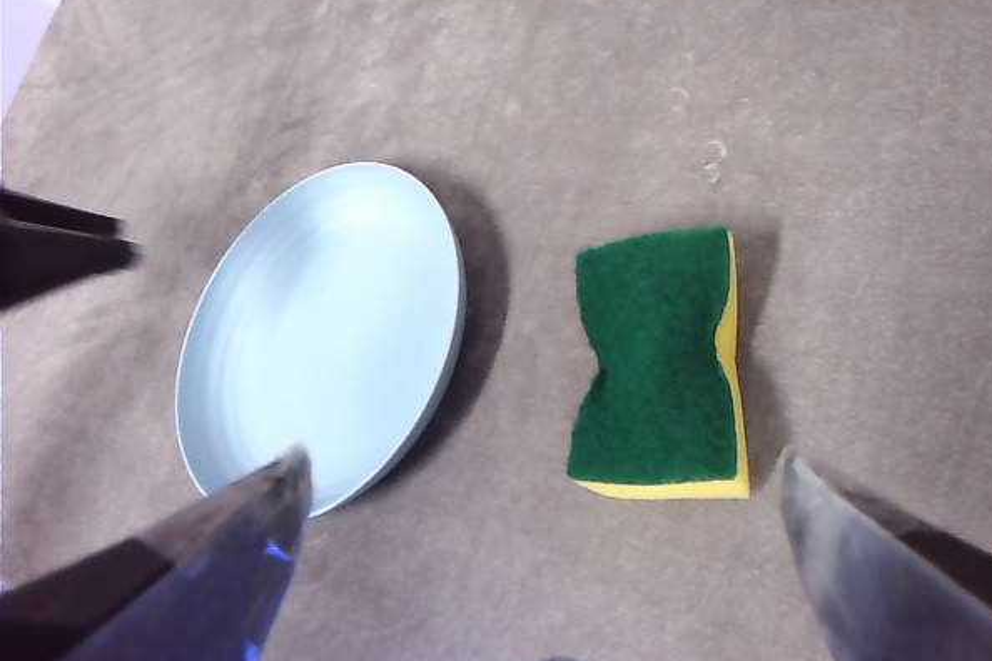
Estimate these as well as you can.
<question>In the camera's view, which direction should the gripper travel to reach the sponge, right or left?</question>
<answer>right</answer>
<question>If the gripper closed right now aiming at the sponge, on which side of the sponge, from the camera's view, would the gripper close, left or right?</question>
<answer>left</answer>
